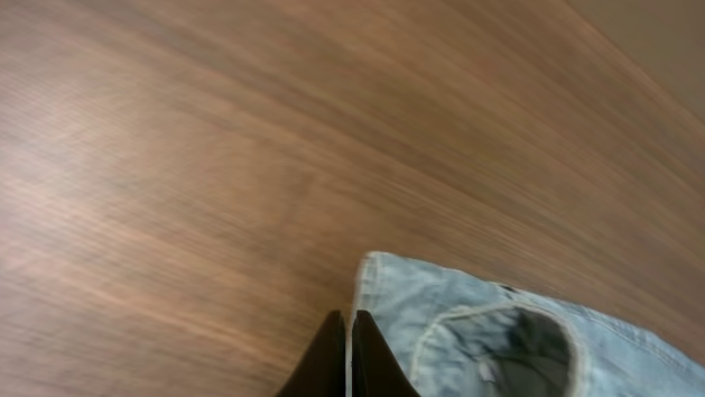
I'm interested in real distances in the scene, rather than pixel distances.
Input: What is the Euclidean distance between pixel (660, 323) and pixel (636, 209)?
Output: 9.8 cm
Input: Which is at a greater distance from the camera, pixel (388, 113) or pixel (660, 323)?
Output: pixel (660, 323)
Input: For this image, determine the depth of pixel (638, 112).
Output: 35.7 cm
